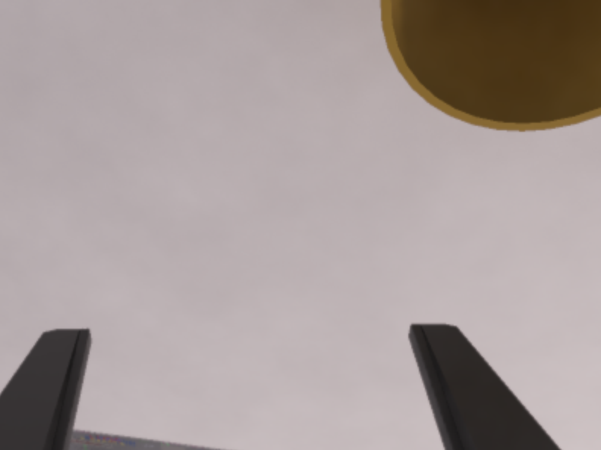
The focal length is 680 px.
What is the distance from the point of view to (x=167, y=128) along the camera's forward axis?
0.320 m

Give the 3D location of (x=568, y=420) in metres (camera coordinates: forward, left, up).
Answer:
(0.456, -0.171, -0.126)

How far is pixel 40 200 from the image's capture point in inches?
14.12

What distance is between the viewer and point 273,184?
0.339 m

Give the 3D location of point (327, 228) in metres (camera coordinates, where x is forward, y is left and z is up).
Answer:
(0.356, -0.013, -0.002)

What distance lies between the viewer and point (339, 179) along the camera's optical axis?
1.095ft

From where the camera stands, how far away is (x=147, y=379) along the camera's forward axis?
468 mm

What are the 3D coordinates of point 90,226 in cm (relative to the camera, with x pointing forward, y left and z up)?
(36.9, 11.7, -0.1)

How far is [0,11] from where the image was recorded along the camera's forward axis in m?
0.283

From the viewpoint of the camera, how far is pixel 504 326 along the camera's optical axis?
39.8 cm

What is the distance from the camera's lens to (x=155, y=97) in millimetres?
309

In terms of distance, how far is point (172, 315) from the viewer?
0.417 metres

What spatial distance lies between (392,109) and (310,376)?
0.691ft
